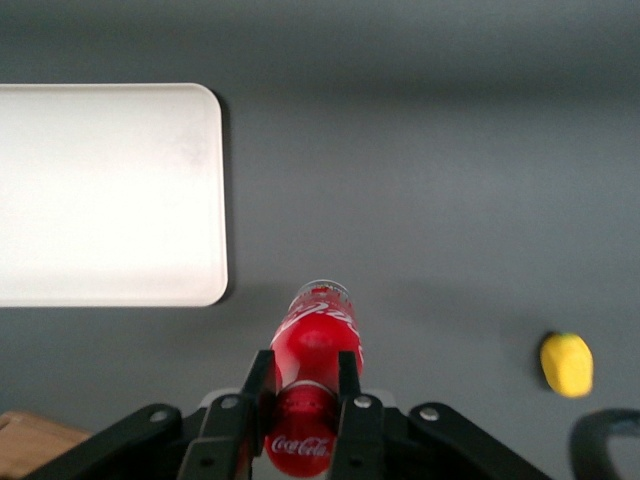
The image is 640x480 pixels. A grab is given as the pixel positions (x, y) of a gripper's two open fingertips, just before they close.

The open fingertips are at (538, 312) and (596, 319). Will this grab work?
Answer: No

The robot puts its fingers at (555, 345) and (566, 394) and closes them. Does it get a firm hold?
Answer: No

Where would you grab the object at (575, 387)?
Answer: [[550, 389], [569, 326]]

